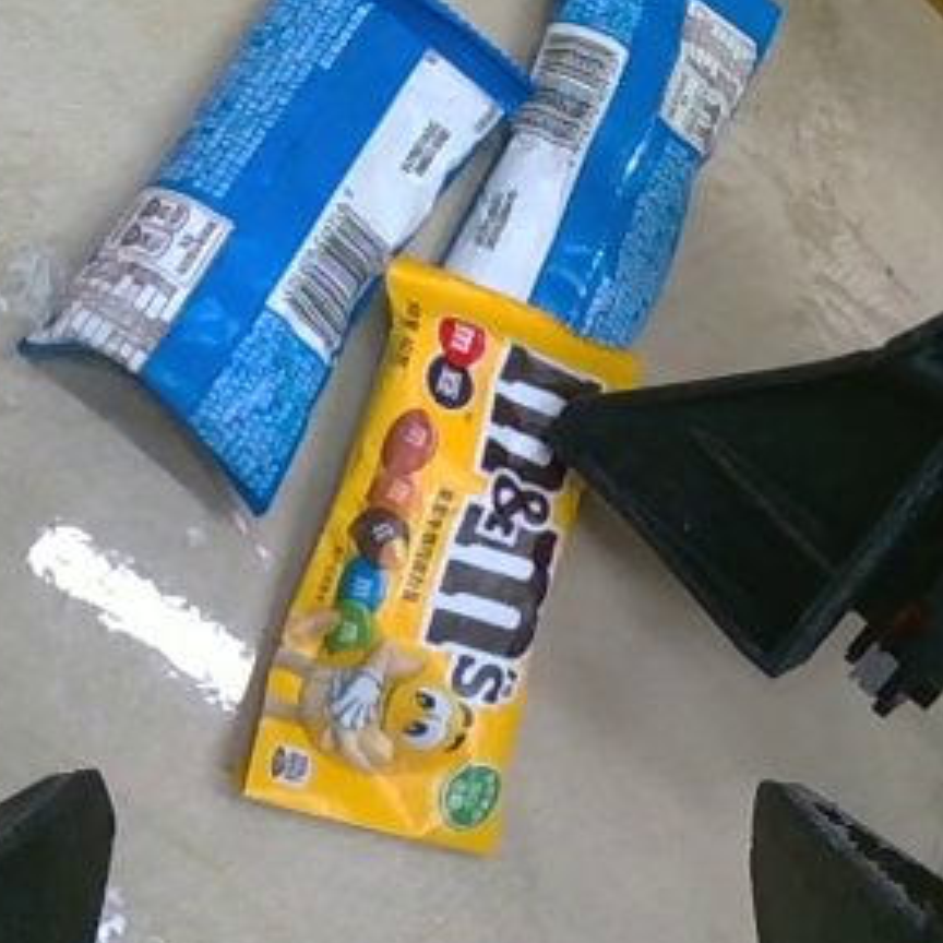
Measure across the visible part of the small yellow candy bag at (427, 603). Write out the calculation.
Actual size ≈ 12.2 cm
Endpoints: (362, 823), (517, 302)
Size in pixels = sqrt((517 - 362)^2 + (823 - 302)^2) = 544 px
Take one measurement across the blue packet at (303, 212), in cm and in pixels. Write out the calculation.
Actual size ≈ 4.9 cm
Endpoints: (184, 135), (384, 265)
Size in pixels = sqrt((384 - 184)^2 + (265 - 135)^2) = 239 px
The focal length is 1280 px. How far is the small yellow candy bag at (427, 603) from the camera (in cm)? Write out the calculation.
Depth = focal length * actual size / size in pixels = 1280 * 12.2 / 544 = 28.7 cm
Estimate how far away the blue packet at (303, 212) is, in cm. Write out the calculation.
Depth = focal length * actual size / size in pixels = 1280 * 4.9 / 239 = 26.2 cm
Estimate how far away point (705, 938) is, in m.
0.34
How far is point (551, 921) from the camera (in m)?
0.32
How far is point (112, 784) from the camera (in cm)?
26.6
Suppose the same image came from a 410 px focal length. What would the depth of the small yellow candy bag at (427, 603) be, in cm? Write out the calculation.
Depth = focal length * actual size / size in pixels = 410 * 12.2 / 544 = 9.2 cm
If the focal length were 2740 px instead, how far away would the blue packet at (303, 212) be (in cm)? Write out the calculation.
Depth = focal length * actual size / size in pixels = 2740 * 4.9 / 239 = 56.2 cm
